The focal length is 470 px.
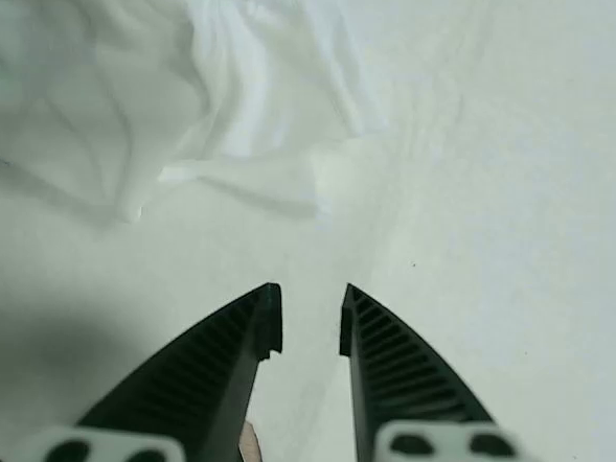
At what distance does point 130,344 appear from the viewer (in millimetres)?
240

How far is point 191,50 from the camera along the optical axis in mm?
215

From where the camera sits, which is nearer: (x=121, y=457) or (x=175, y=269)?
(x=121, y=457)

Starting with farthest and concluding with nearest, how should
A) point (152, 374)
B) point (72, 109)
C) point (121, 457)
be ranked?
point (72, 109) → point (152, 374) → point (121, 457)

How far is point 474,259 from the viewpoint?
247 mm

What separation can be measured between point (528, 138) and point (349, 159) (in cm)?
9.1

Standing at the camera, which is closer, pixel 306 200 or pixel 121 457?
pixel 121 457

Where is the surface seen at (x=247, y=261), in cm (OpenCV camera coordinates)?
(-3.1, 1.6, 23.7)

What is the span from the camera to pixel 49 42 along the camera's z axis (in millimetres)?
210

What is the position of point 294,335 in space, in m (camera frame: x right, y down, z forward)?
(-0.007, 0.055, 0.247)

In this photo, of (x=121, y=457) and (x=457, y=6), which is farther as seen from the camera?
(x=457, y=6)

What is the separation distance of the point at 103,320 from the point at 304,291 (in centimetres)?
10.2

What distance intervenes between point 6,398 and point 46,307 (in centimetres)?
5.4

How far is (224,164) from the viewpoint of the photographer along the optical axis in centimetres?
22.6

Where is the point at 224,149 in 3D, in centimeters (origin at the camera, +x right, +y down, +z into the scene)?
(-4.0, -3.9, 22.5)

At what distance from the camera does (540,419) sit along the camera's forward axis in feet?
0.882

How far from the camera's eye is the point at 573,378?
0.265 metres

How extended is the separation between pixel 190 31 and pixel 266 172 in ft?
0.234

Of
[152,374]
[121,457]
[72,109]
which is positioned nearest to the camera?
[121,457]

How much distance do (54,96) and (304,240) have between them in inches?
5.22

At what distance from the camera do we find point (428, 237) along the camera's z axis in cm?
24.3

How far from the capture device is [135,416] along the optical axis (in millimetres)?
84

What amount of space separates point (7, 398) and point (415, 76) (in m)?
0.260
